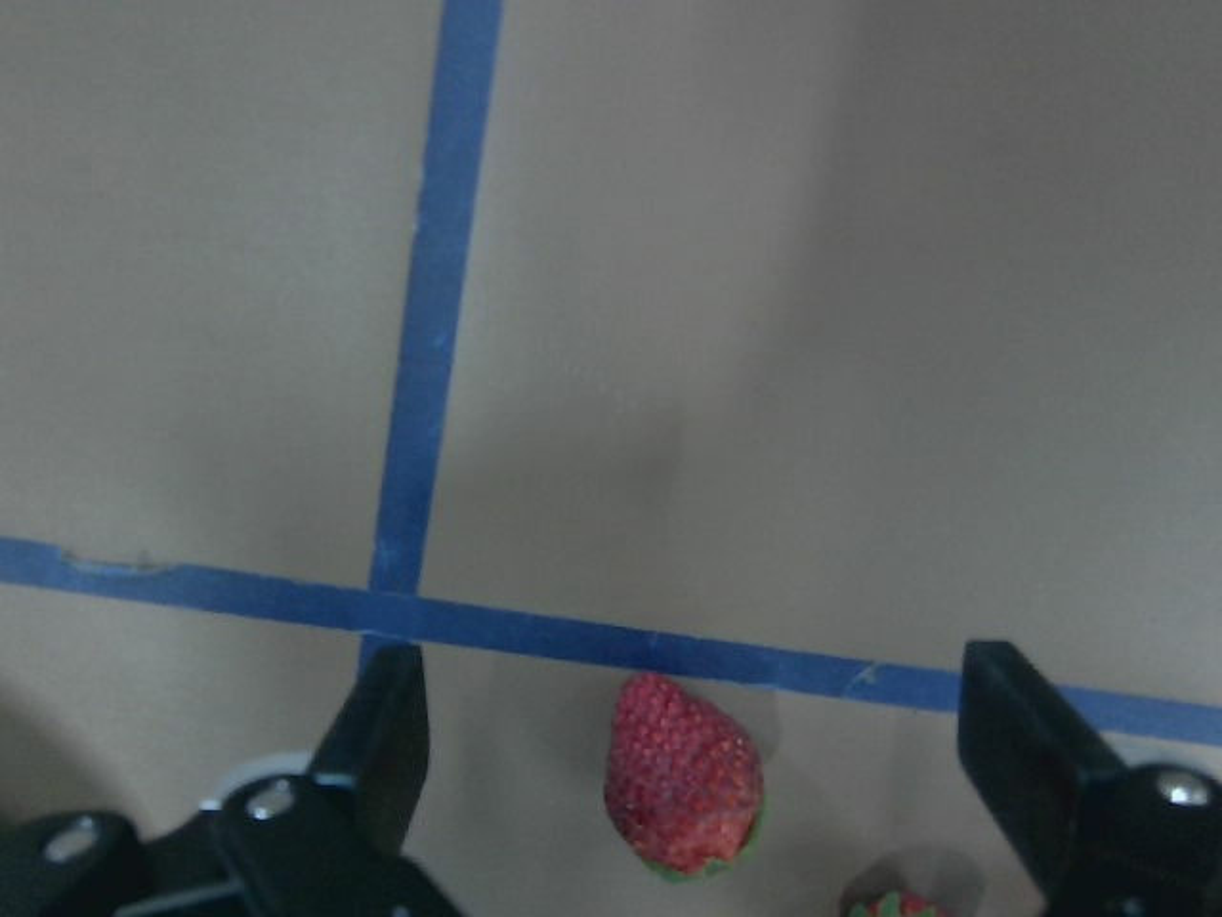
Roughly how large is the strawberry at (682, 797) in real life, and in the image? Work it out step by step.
Real span ≈ 3.4 cm
Edge pixels: (670, 878), (697, 698)
Apparent span = √((697 - 670)² + (878 - 698)²) = 182 px
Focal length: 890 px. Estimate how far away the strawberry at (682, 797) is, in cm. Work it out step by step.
Distance = focal length · real span / apparent span = 890 · 3.4 / 182 = 16.6 cm
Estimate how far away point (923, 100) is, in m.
0.156
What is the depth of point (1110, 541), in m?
0.182
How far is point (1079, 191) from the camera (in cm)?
16.2
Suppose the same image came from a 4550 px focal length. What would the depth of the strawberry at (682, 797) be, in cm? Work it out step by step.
Distance = focal length · real span / apparent span = 4550 · 3.4 / 182 = 85.0 cm
